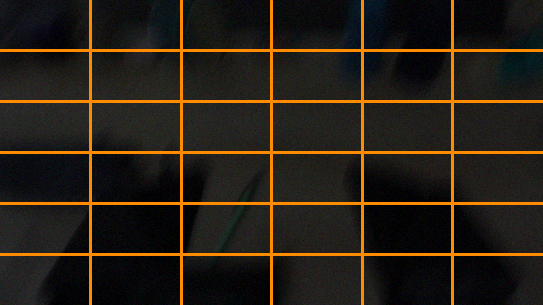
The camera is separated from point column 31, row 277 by 42.3 cm.
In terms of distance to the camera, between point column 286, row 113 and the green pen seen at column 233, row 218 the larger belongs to point column 286, row 113.
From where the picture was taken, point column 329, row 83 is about 56.5 cm away.
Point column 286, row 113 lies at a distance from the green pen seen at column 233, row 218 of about 20.4 cm.
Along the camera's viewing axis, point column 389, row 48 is 60.5 cm out.
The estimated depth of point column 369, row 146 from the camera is 48.6 cm.
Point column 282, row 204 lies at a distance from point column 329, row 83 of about 24.8 cm.
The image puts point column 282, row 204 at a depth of 44.6 cm.
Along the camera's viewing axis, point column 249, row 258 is 41.1 cm out.
